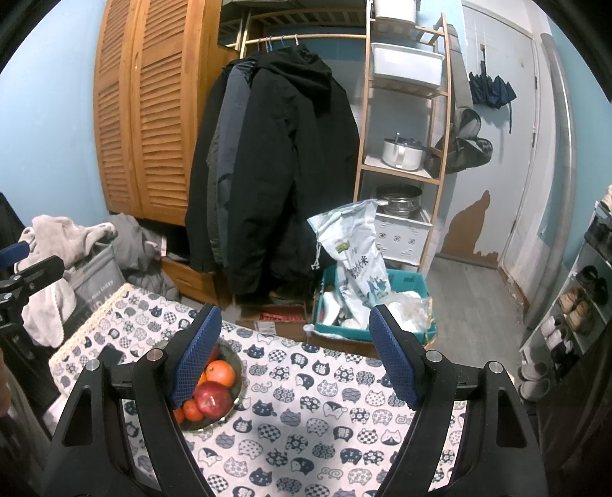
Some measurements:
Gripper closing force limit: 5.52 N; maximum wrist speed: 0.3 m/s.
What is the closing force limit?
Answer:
5.52 N
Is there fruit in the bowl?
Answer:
Yes, there is fruit in the bowl.
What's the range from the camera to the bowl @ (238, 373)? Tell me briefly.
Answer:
15.9 inches.
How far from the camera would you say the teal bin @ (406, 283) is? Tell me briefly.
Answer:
It's roughly 29.9 inches from the lens.
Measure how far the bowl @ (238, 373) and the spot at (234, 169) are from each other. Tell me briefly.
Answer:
Just about 19.5 inches.
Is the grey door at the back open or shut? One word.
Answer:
Shut
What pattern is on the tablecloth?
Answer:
Cartoon cats
